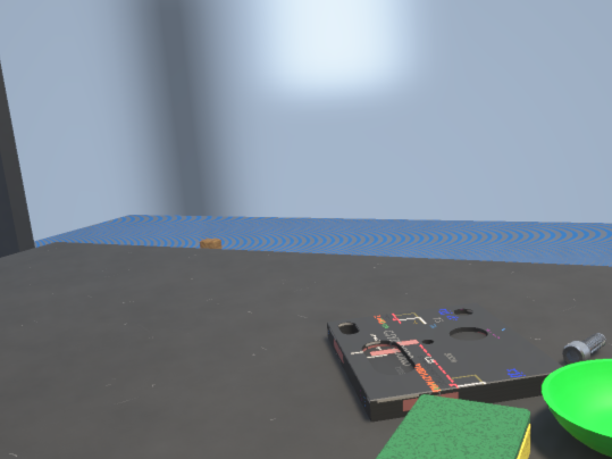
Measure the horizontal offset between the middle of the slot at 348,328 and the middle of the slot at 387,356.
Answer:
6.2 cm
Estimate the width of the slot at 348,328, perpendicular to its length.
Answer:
1.4 cm
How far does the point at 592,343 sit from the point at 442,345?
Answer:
9.7 cm
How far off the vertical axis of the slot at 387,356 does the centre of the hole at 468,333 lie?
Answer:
6.6 cm
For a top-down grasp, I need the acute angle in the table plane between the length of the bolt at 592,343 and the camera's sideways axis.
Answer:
40 degrees
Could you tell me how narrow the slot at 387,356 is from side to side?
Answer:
2.6 cm
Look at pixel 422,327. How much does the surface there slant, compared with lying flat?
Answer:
0 degrees
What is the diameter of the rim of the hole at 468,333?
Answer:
2.6 cm
